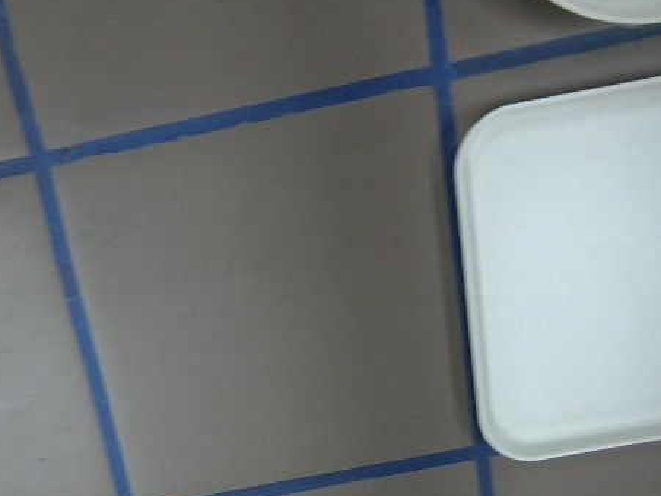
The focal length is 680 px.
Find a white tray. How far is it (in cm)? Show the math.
Location: (580, 186)
Edge pixels: (575, 94), (607, 447)
Size in pixels = sqrt((607 - 575)^2 + (447 - 94)^2) = 354 px
Physical size ≈ 22.4 cm
Distance from the camera = focal length * physical size / size in pixels = 680 * 22.4 / 354 = 43.0 cm
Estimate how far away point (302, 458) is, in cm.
45.1
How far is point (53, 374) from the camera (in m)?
0.438
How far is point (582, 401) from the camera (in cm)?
43.8
